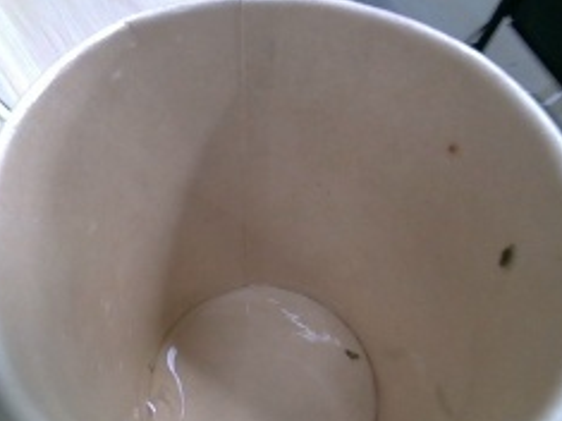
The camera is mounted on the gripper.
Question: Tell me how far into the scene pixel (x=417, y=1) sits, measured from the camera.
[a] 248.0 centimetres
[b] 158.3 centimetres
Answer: b

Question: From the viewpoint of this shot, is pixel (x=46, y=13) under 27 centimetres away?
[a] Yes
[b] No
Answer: b

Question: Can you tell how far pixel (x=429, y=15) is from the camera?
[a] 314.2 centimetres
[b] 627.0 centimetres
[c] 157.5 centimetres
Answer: c

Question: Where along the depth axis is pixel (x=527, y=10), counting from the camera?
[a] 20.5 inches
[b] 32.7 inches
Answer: b

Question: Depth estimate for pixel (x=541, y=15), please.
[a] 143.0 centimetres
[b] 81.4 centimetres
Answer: b

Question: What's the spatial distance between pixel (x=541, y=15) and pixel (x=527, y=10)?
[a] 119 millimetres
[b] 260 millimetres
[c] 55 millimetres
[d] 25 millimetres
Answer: d

